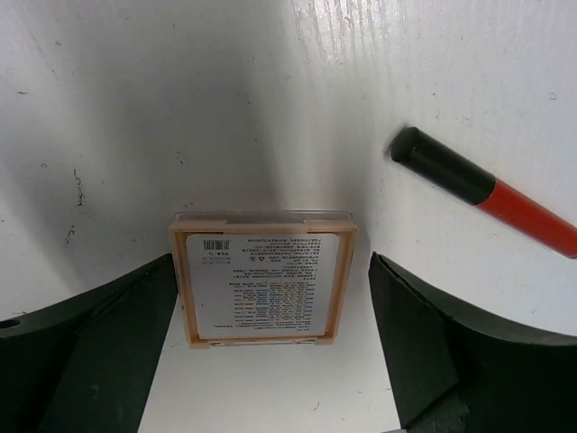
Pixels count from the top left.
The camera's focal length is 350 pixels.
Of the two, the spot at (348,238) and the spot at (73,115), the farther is the spot at (348,238).
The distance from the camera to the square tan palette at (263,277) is 14.2 centimeters.
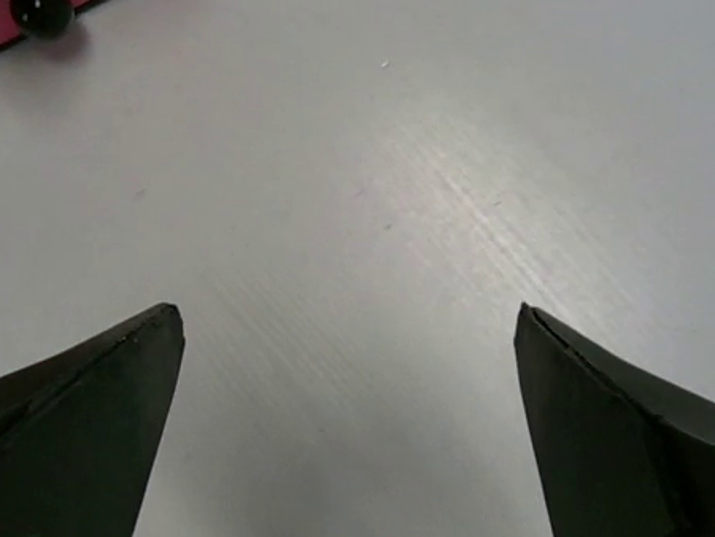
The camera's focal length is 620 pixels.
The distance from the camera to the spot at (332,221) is 33.7 centimeters.
